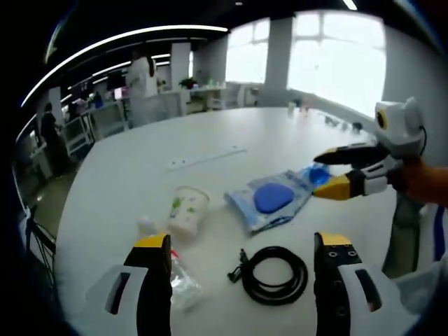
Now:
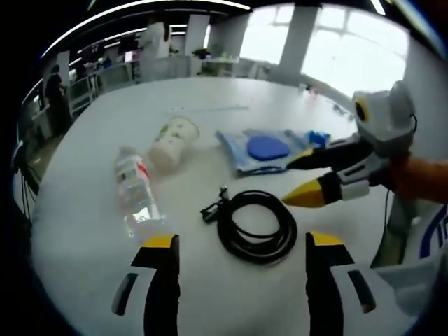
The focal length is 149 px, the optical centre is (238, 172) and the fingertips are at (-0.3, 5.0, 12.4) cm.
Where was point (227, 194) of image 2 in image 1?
[246, 257]
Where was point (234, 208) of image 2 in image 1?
[254, 265]
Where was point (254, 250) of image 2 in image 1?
[274, 297]
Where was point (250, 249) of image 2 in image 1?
[271, 296]
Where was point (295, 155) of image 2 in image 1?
[299, 198]
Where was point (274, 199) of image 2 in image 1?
[285, 250]
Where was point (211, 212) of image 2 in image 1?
[236, 274]
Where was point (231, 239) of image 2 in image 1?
[254, 290]
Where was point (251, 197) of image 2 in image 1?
[267, 252]
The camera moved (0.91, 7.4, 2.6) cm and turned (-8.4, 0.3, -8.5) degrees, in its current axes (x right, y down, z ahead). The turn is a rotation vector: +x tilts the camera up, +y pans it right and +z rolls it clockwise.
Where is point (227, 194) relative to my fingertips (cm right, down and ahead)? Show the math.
Match in image 1: (246, 257)
Lens distortion: too large to triangulate
Depth by eye ≈ 20.7 cm
Right of the camera = (x - centre x) * depth / focal length = (227 - 238) * 20.7 / 149 = -1.5 cm
Down from the camera = (y - centre y) * depth / focal length = (194 - 172) * 20.7 / 149 = 3.1 cm
Offset = (right, down, depth) - fingertips = (-1.5, 3.1, 20.7) - (-0.3, 5.0, 12.4) = (-1.2, -1.9, 8.3) cm
Would closing now pinch that exact spot? no
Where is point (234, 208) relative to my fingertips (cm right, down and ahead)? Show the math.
Match in image 1: (254, 265)
Lens distortion: too large to triangulate
Depth by eye ≈ 20.3 cm
Right of the camera = (x - centre x) * depth / focal length = (234 - 238) * 20.3 / 149 = -0.5 cm
Down from the camera = (y - centre y) * depth / focal length = (208 - 172) * 20.3 / 149 = 4.9 cm
Offset = (right, down, depth) - fingertips = (-0.5, 4.9, 20.3) - (-0.3, 5.0, 12.4) = (-0.2, -0.1, 7.9) cm
Would closing now pinch that exact spot? no
